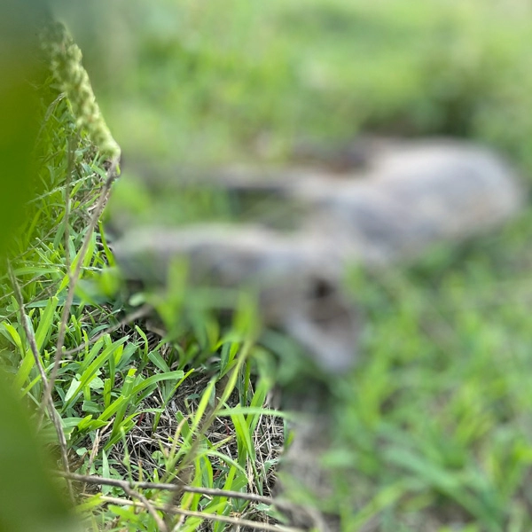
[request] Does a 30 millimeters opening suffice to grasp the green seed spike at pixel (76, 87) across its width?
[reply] yes
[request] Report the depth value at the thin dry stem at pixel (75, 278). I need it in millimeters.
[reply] 561 millimeters
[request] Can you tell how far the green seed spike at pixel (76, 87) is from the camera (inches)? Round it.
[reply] 20 inches
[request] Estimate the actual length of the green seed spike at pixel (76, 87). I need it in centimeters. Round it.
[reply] 7 centimeters
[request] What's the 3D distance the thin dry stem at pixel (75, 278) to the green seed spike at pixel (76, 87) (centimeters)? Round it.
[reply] 11 centimeters
